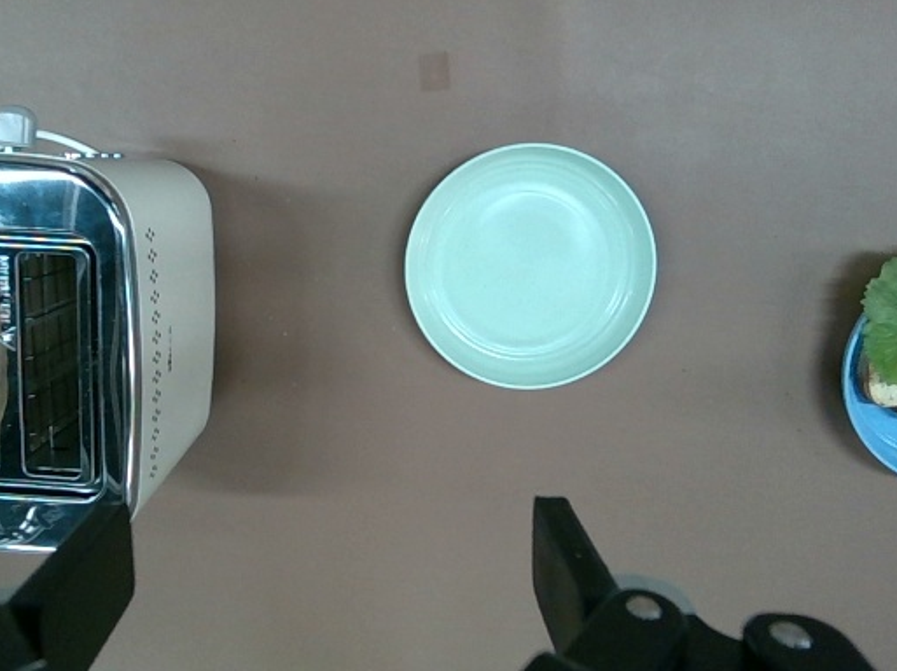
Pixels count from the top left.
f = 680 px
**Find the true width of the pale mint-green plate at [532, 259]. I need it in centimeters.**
About 19.7 cm.

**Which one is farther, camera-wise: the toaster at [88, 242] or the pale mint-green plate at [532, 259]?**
the pale mint-green plate

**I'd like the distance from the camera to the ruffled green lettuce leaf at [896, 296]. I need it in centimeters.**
52.0 cm.

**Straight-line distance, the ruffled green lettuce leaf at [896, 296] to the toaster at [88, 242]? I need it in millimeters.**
Around 584 mm.

